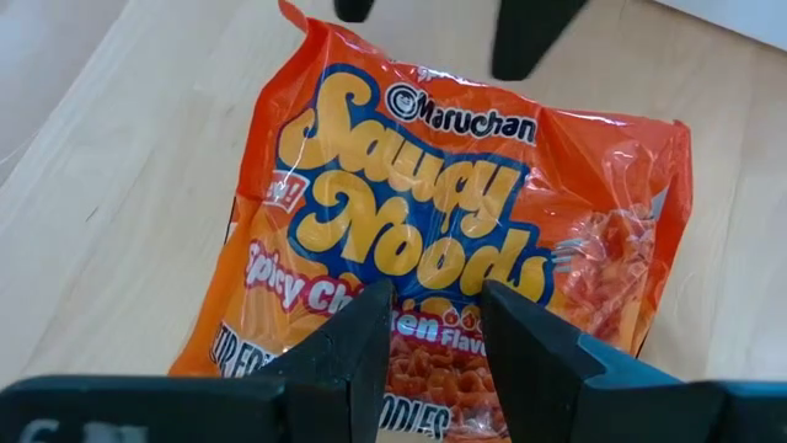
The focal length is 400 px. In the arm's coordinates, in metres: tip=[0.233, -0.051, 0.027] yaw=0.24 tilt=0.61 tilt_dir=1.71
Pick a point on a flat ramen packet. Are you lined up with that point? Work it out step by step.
Flat ramen packet: at (429, 246)
Where the gripper would land if lowered vertically: (434, 295)
Offset right in the picture ≈ -0.002 m
Offset up in the picture ≈ 0.011 m
Picture right, in the arm's axes = (cos(yaw), sin(yaw)) = (cos(0.24), sin(0.24)) = (0.971, 0.238)
Picture up, in the arm's axes = (-sin(yaw), cos(yaw)) = (-0.238, 0.971)
Move = offset right * picture right + offset up * picture up = -0.002 * (0.971, 0.238) + 0.011 * (-0.238, 0.971) = (-0.005, 0.010) m
Goal = tip + move = (0.233, -0.051) + (-0.005, 0.010) = (0.228, -0.041) m
Distance to move = sqrt((-0.005)^2 + 0.010^2) = 0.011 m
Lined up (within 0.02 m)? 0.011 < 0.02, so yes
